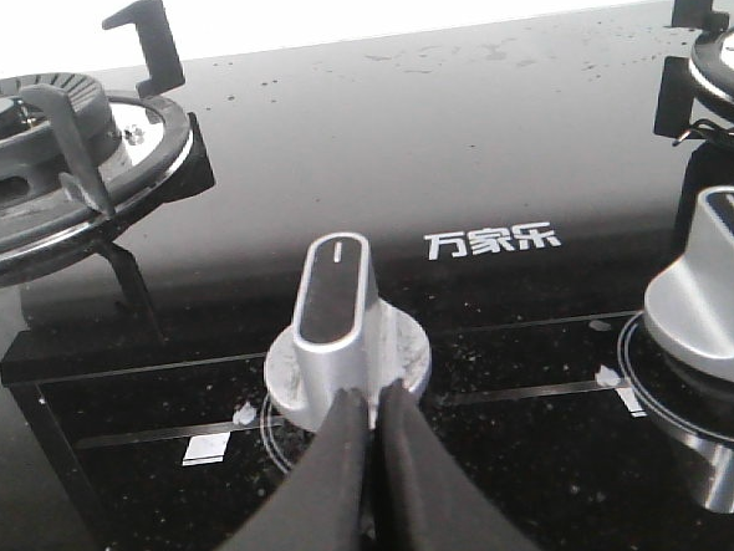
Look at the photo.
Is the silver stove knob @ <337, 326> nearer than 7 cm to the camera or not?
No.
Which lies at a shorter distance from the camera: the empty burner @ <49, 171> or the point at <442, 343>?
Pretty sure it's the point at <442, 343>.
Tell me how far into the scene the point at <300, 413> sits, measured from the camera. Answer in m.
0.145 m from the camera.
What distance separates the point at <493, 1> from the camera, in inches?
The camera is 20.6 in from the point at <493, 1>.
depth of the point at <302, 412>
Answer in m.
0.144 m.
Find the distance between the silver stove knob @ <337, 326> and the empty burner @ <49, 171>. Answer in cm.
roughly 20.3 cm
